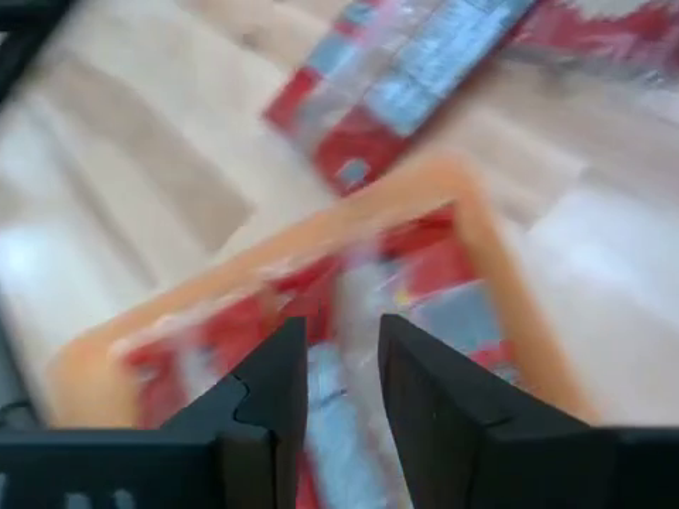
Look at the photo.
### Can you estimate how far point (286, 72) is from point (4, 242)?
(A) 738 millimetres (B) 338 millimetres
(B) 338 millimetres

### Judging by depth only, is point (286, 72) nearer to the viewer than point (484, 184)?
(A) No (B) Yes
(A) No

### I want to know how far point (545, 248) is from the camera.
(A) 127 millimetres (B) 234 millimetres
(B) 234 millimetres

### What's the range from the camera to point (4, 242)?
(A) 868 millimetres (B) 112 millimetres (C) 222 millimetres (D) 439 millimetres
(D) 439 millimetres

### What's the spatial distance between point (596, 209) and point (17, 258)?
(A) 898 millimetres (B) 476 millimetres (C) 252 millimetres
(B) 476 millimetres

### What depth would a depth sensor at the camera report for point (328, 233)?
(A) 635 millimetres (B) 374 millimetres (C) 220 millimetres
(C) 220 millimetres

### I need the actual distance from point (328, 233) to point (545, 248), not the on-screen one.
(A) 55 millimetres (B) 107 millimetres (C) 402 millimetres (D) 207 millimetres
(B) 107 millimetres

